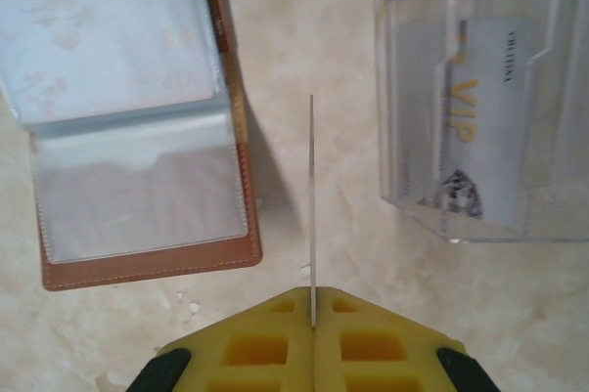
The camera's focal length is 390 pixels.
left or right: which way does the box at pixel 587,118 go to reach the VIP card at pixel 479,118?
left
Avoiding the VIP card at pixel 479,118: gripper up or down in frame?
down
